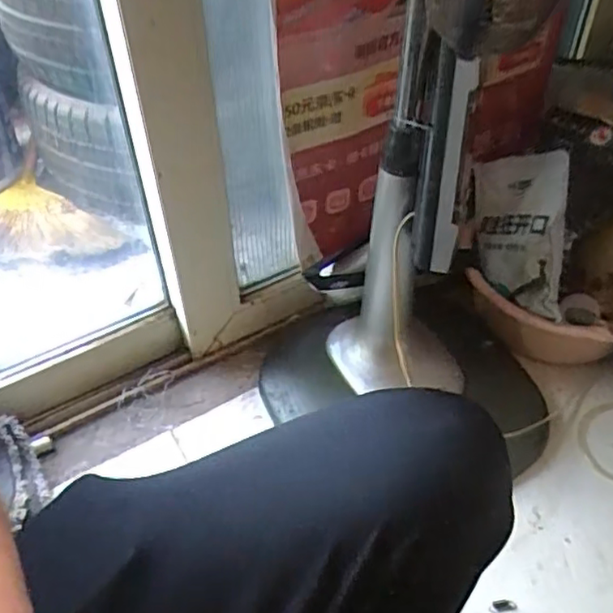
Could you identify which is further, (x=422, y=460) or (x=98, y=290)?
(x=98, y=290)

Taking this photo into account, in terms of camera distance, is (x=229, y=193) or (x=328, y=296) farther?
(x=229, y=193)

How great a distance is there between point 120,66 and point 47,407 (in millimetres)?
560

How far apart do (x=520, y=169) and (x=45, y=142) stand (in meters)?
0.78

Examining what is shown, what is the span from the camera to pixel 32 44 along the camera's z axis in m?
0.96

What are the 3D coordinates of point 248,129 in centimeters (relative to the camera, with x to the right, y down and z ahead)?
(-7.9, -24.3, 86.4)

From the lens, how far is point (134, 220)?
1.20 meters

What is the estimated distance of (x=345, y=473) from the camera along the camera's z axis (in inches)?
13.71

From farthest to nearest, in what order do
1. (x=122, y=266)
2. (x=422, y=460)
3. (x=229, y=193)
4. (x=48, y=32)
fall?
(x=122, y=266)
(x=229, y=193)
(x=48, y=32)
(x=422, y=460)

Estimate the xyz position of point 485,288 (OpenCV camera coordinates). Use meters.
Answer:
(0.260, -0.027, 0.916)

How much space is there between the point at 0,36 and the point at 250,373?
2.233 ft

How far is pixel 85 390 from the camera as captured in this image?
978 mm

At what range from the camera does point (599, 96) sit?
97.9cm

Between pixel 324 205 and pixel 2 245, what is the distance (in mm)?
628

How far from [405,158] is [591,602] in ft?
1.83

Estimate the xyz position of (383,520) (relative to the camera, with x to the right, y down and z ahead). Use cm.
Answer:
(4.0, 11.0, 32.3)

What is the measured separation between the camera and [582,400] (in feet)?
3.03

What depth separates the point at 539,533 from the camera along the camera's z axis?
2.687 ft

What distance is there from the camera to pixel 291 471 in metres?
0.36

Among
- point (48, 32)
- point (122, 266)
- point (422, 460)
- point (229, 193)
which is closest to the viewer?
point (422, 460)

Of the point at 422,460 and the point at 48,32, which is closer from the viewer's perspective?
the point at 422,460

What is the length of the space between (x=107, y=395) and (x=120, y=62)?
53.0 cm

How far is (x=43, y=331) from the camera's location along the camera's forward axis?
121.2 cm
